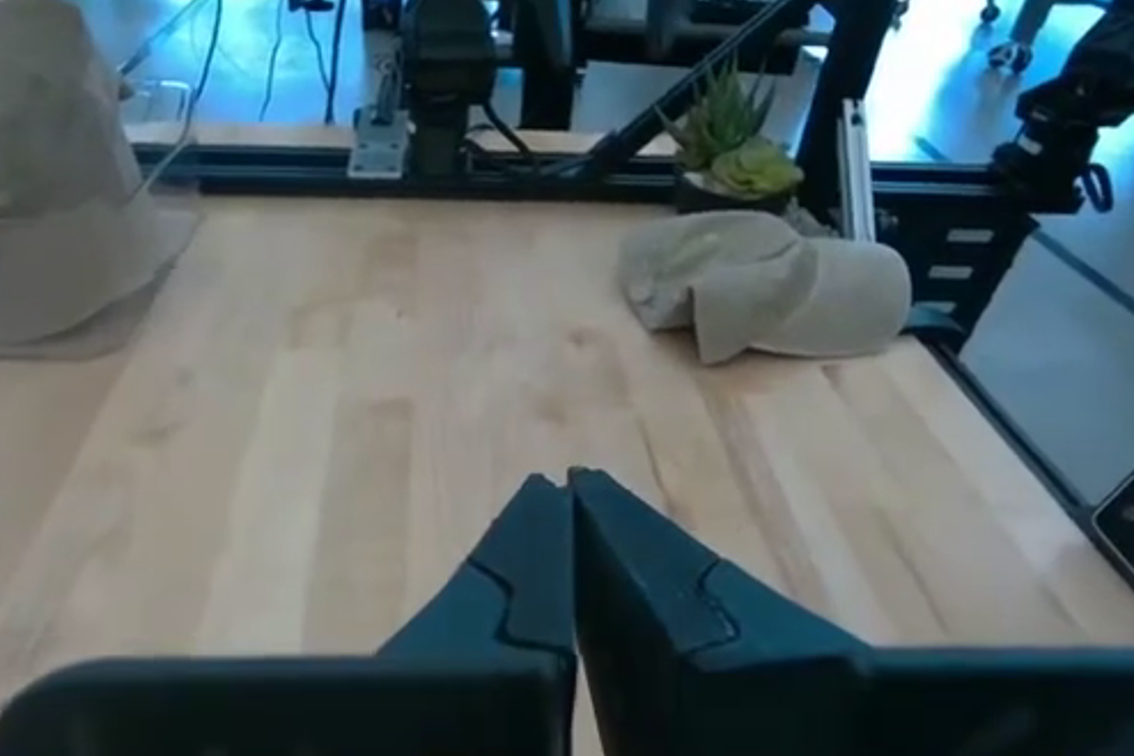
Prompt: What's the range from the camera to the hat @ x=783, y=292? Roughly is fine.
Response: Close to 51 centimetres.

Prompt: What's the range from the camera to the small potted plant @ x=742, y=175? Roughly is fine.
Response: Close to 62 centimetres.

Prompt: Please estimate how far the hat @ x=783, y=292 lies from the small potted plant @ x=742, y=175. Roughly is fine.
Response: Looks like 15 centimetres.

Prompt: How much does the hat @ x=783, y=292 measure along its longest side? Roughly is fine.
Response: Estimated 21 centimetres.

